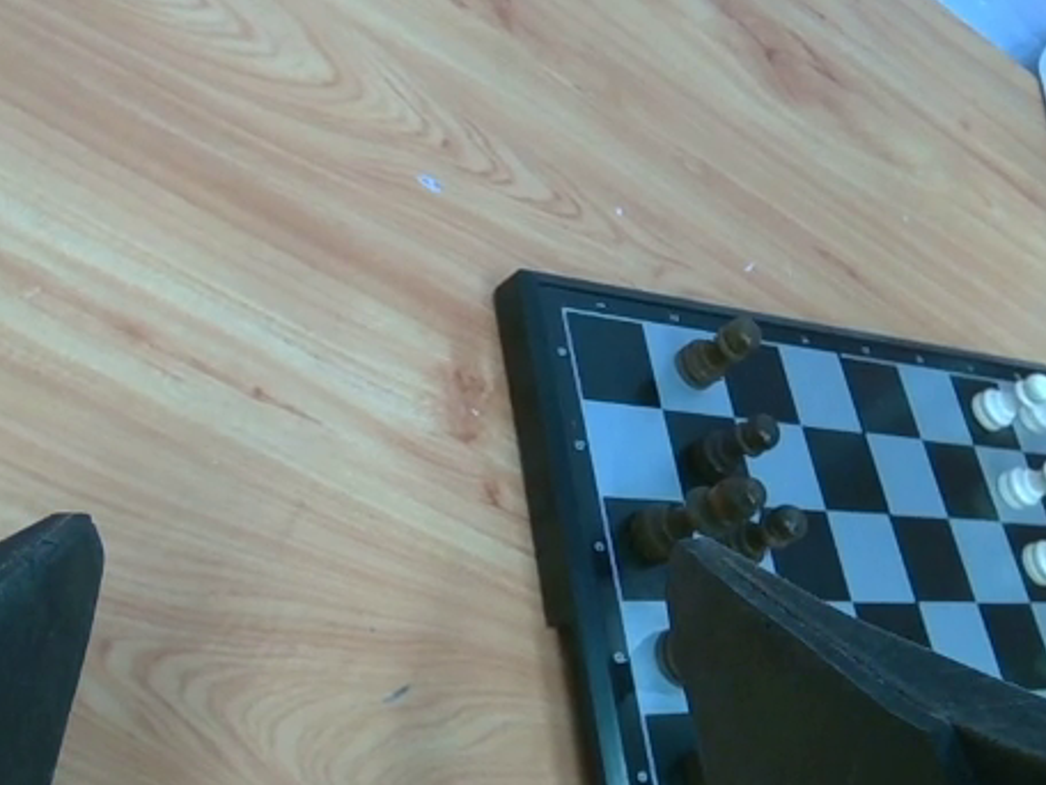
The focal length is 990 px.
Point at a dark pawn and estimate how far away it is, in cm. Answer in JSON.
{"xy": [707, 359], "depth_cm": 32.3}
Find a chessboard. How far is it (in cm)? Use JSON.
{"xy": [884, 462], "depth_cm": 35.8}
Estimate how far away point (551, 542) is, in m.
0.288
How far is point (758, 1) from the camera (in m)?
0.485
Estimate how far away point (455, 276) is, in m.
0.325
